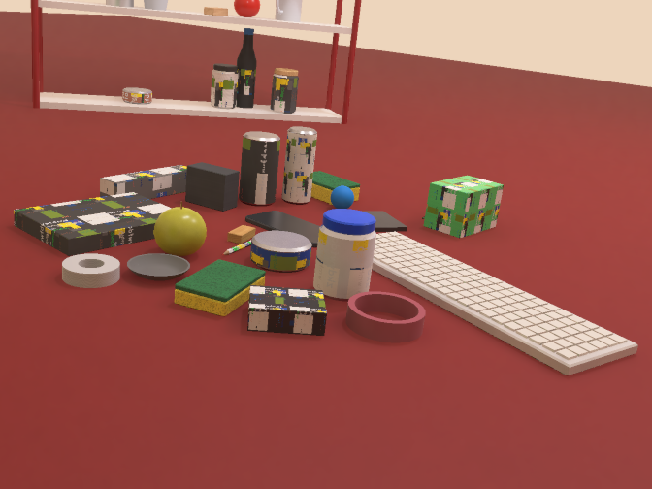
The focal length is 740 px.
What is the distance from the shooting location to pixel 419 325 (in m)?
0.850

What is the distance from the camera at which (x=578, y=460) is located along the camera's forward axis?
2.148ft

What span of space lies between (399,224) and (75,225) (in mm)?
531

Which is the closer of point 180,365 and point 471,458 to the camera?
point 471,458

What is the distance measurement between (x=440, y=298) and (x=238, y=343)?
0.289 metres

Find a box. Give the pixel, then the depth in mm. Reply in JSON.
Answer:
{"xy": [91, 222], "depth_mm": 1040}

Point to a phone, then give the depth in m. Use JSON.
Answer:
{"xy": [285, 223], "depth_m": 1.193}

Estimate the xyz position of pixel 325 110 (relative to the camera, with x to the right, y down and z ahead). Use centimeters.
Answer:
(-0.2, -42.9, 235.6)

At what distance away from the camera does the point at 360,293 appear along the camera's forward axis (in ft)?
2.960

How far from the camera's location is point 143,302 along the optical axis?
34.08 inches

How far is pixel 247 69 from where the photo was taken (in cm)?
218.9

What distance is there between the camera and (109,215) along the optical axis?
3.536 ft

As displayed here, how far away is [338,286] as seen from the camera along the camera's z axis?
92.3 centimetres

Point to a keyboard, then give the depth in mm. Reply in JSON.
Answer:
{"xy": [498, 307], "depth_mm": 934}

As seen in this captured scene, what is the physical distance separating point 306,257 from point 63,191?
50.2 cm

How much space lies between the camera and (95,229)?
1.015 m

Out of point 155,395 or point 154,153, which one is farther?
point 154,153

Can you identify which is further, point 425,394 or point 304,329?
point 304,329

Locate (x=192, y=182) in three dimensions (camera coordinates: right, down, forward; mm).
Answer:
(-230, -106, 1261)

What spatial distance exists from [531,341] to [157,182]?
0.710 m

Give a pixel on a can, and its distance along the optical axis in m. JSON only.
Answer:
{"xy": [299, 165], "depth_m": 1.310}
